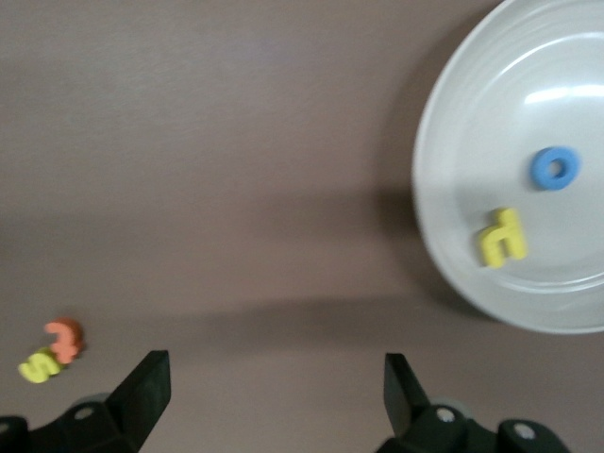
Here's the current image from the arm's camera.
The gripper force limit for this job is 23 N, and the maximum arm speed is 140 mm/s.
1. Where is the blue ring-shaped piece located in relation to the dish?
The blue ring-shaped piece is on the white dish.
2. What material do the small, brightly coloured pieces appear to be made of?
Foam or plastic
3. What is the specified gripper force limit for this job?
The specified gripper force limit is 23 N.
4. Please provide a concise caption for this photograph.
Robot gripper near colourful letter-shaped pieces and a white plate
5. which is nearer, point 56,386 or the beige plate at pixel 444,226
the beige plate at pixel 444,226
